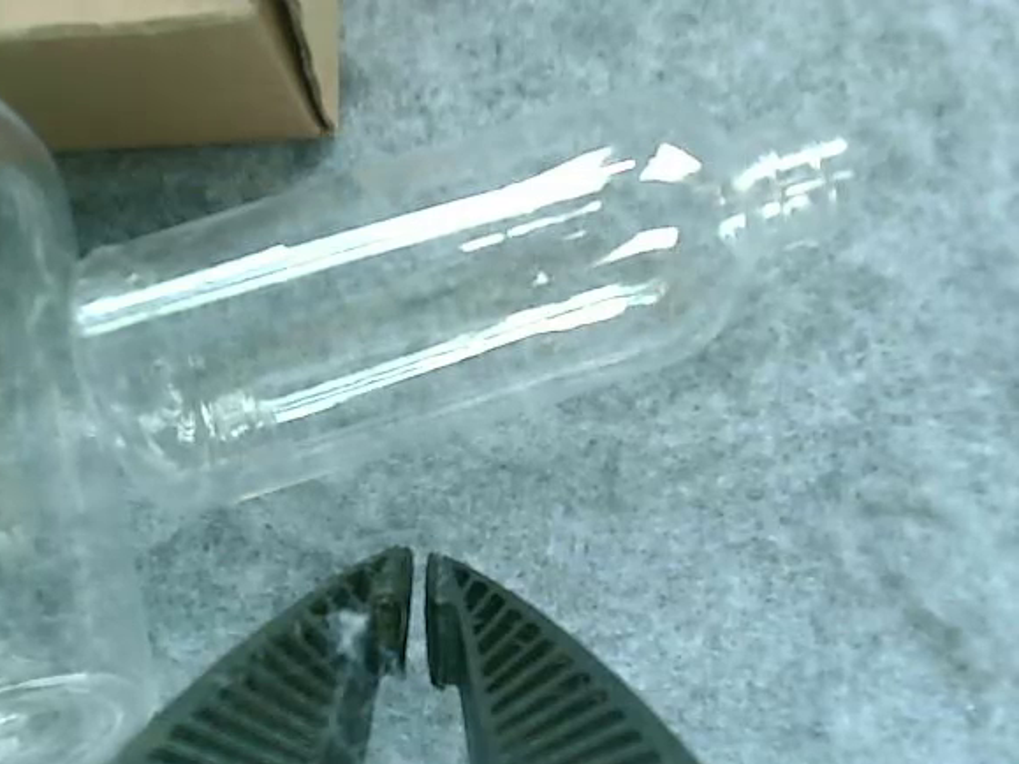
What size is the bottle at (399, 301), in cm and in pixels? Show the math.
Actual span ≈ 14.0 cm
Opposite edges: (96, 398), (846, 161)
Span in the image = √((846 − 96)² + (398 − 161)²) = 787 px
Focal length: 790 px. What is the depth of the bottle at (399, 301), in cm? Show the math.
Distance from the camera = focal length × actual span ÷ span in the image = 790 × 14.0 ÷ 787 = 14.1 cm
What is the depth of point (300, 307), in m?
0.143
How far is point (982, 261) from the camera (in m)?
0.139
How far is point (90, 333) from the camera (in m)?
0.142
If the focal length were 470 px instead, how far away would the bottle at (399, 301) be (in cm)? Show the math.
Distance from the camera = focal length × actual span ÷ span in the image = 470 × 14.0 ÷ 787 = 8.4 cm
